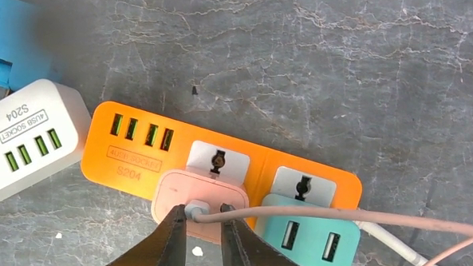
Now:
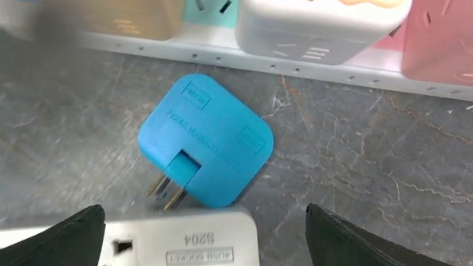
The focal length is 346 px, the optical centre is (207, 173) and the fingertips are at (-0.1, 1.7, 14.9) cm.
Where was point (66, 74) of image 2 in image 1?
out of view
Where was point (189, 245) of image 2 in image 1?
[12, 121]
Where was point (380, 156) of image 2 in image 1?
[160, 0]
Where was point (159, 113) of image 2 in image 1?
out of view
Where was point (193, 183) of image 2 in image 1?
[12, 80]
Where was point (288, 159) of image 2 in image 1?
[89, 35]
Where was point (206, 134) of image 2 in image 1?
[5, 37]
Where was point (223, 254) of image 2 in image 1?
[39, 117]
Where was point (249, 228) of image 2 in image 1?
[50, 88]
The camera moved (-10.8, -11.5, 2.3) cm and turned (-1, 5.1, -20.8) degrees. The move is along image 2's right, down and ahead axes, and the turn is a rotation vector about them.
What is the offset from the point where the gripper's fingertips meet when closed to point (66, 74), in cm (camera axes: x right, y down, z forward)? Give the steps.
Same point in image 1: out of view, so can't triangulate
Estimated depth ≈ 20.3 cm
Right of the camera = (x - centre x) × depth / focal length = (66 - 207) × 20.3 / 346 = -8.3 cm
Down from the camera = (y - centre y) × depth / focal length = (74 - 173) × 20.3 / 346 = -5.8 cm
From the fingertips = (right, down, depth) - fingertips = (-8.3, -5.8, 20.3) - (-0.1, 1.7, 14.9) = (-8.2, -7.5, 5.4) cm
Between the fingers? no
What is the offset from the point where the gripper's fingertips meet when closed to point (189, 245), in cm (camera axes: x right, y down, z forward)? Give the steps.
Same point in image 1: (12, 121)
Lens distortion: small
Corrected for the turn = (12, 121) rotated by (1, -5.1, 20.8) degrees = (4, 36)
Parallax in y = 36 - 245 = -209 px
Pixels from centre = 36 - 173 = -137 px
Depth = (focal length × move down - pixels from centre × move ahead) / parallax = (346 × (-11.5) - (-137) × 2.3) / (-209) = (-3979 - (-315.1)) / (-209) = -3663.9 / (-209) = 17.5 cm
Right of the camera = (x - centre x) × depth / focal length = (189 - 207) × 17.5 / 346 = -0.9 cm
Down from the camera = (y - centre y) × depth / focal length = (245 - 173) × 17.5 / 346 = 3.6 cm
From the fingertips = (right, down, depth) - fingertips = (-0.9, 3.6, 17.5) - (-0.1, 1.7, 14.9) = (-0.8, 1.9, 2.6) cm
Between the fingers? no
